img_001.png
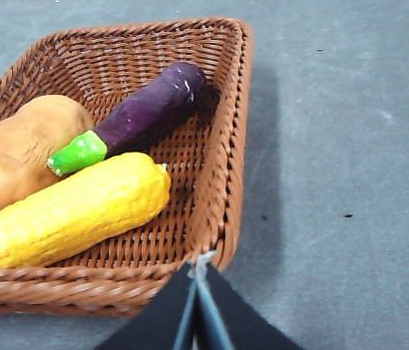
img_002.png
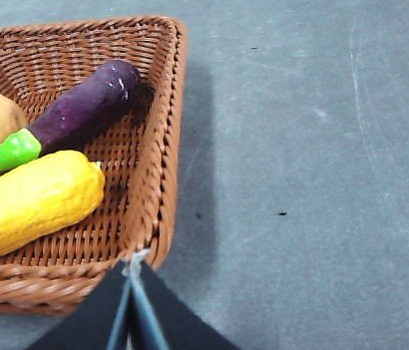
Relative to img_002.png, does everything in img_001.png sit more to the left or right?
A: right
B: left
A: right
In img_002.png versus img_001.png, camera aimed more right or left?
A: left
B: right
B: right
